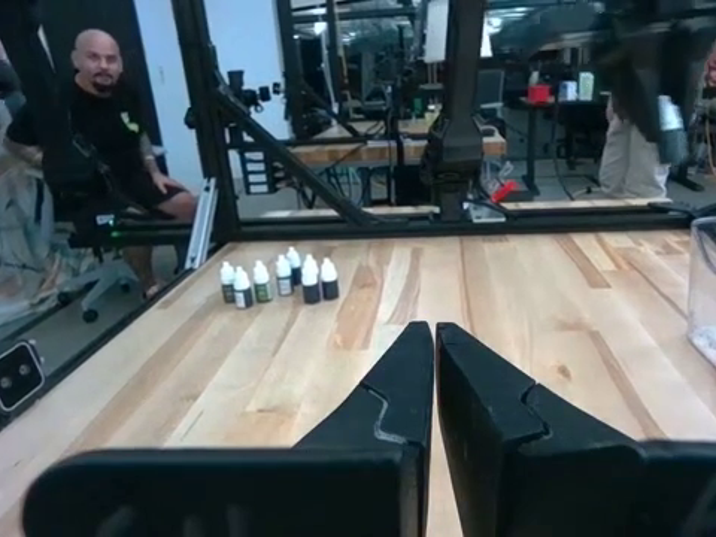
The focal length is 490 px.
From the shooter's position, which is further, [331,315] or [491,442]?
[331,315]

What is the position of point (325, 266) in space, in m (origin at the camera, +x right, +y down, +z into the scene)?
(-0.037, -0.003, 0.581)

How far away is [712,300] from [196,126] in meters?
0.689

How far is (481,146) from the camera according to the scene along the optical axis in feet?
2.242

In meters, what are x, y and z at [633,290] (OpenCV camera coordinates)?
(0.309, 0.024, 0.522)

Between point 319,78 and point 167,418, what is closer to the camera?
point 167,418

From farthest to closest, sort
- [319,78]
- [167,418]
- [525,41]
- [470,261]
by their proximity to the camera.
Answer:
[319,78]
[470,261]
[167,418]
[525,41]

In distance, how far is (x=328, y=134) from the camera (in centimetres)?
207.9

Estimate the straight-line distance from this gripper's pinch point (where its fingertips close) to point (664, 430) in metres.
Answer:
0.304

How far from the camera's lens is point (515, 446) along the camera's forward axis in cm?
5.9

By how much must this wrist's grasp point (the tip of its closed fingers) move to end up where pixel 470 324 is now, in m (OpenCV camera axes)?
(0.096, 0.038, 0.381)

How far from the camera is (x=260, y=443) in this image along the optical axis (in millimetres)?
352

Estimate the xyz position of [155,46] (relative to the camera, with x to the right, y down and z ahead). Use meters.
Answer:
(-1.145, -1.261, 2.839)

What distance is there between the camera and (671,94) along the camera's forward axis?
324 mm

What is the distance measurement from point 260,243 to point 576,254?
0.479 m

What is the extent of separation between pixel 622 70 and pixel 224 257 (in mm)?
586

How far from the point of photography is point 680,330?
1.433 ft

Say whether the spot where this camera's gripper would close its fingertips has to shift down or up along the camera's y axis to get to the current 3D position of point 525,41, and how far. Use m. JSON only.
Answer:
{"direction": "up", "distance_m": 0.175}

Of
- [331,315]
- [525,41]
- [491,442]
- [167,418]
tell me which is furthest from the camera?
[331,315]

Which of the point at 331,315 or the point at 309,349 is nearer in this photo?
the point at 309,349

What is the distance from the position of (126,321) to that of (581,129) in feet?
14.715

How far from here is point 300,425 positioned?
368mm

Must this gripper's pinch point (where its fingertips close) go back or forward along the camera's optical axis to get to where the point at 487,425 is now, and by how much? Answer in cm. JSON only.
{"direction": "back", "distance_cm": 4.0}

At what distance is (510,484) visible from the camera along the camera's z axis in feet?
0.199

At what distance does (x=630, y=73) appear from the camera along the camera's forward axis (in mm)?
317

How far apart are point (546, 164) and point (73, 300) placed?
3880mm

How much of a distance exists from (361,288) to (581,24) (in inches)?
14.70
